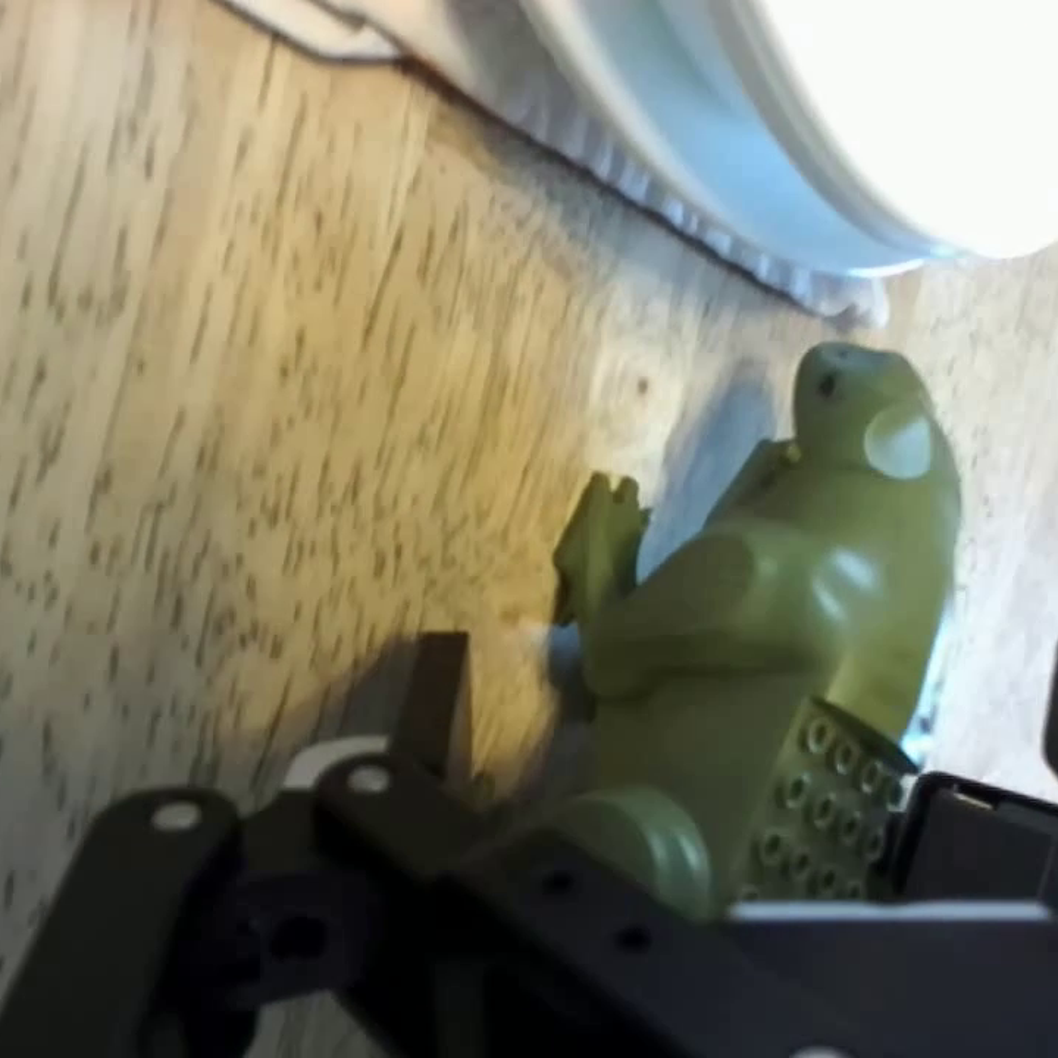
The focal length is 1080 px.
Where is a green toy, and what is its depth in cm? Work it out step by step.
Location: (753, 656)
Endpoints: (578, 627), (938, 631)
Size in pixels = √((938 − 578)² + (631 − 627)²) = 360 px
True size ≈ 5.8 cm
Depth = focal length × true size / size in pixels = 1080 × 5.8 / 360 = 17.4 cm
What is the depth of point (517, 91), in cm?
15.6
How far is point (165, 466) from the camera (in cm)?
13.4
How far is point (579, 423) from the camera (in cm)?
18.0
